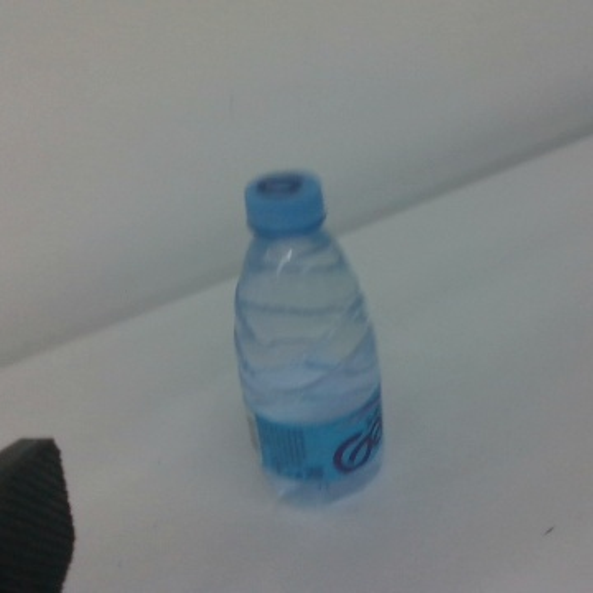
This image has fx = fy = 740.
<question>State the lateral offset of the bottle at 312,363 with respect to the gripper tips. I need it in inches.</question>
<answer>left 0.5 inches</answer>
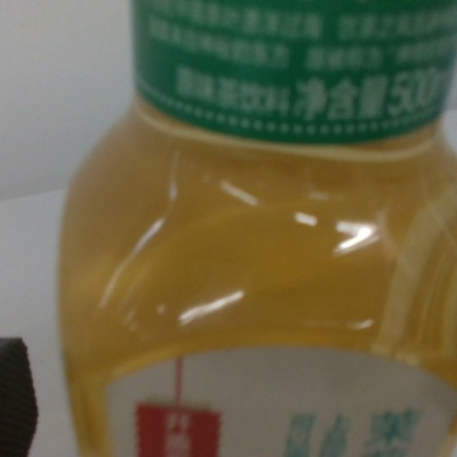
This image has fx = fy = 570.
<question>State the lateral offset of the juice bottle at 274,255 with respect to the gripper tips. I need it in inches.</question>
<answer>right 0.7 inches</answer>
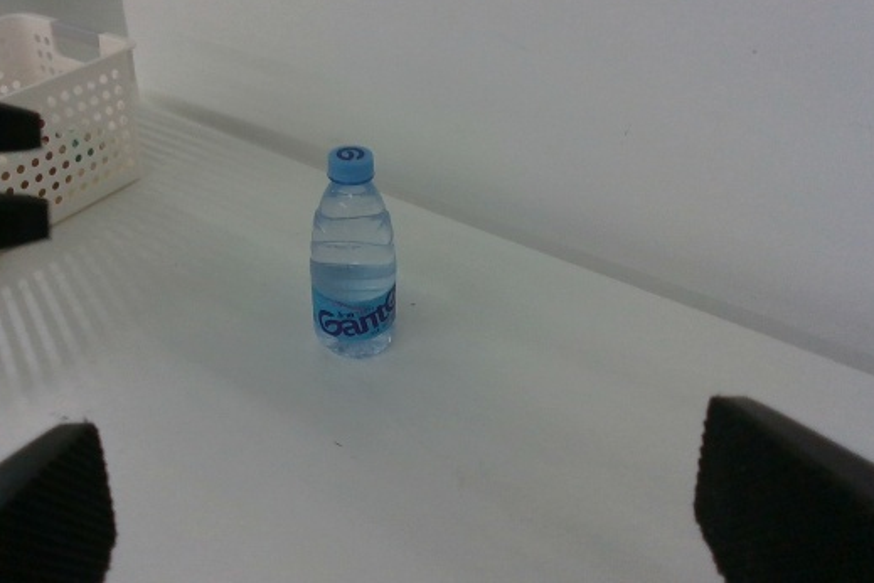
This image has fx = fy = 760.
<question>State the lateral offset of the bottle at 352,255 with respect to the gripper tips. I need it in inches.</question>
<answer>left 0.9 inches</answer>
